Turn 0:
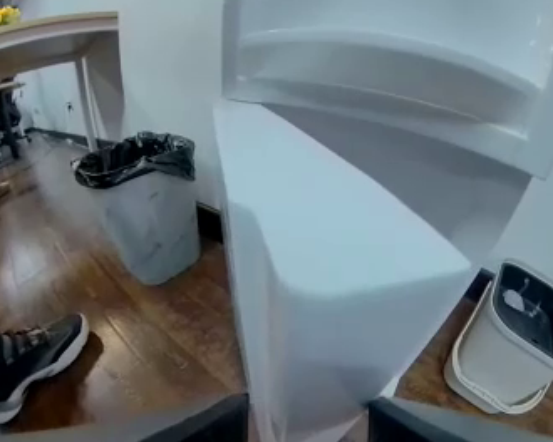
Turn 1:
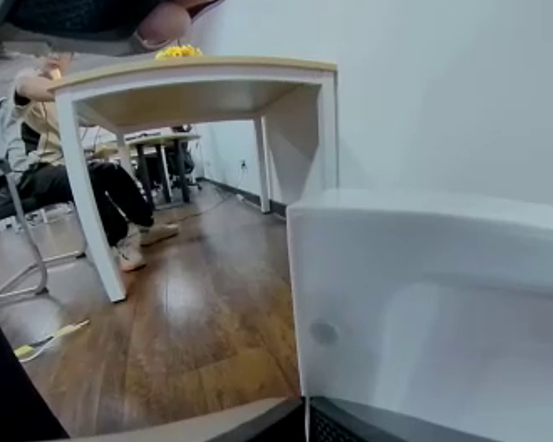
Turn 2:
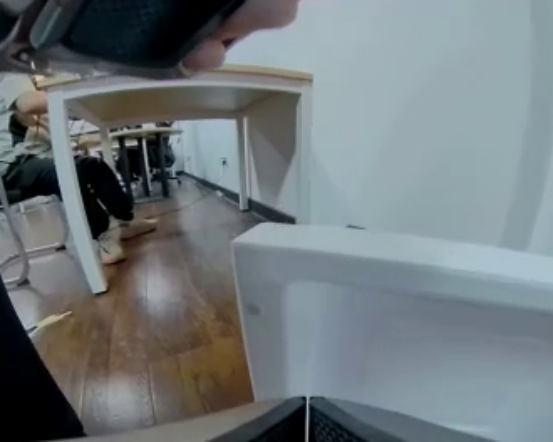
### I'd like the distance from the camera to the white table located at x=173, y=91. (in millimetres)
~870 millimeters

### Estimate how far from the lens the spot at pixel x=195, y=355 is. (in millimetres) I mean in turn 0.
~401 millimeters

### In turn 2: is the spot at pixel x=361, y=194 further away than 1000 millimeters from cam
No

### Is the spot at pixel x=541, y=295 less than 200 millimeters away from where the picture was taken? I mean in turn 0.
No

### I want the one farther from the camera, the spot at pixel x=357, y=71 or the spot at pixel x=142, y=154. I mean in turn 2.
The spot at pixel x=142, y=154

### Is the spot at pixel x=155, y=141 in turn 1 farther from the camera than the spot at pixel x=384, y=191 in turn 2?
Yes

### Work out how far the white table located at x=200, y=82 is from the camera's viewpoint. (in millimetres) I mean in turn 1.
~781 millimeters

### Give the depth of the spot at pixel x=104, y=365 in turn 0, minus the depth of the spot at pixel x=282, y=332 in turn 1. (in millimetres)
-206 millimeters

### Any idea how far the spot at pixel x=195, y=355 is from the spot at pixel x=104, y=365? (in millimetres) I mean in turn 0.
~180 millimeters

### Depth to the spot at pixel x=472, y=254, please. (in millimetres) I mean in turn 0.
~197 millimeters

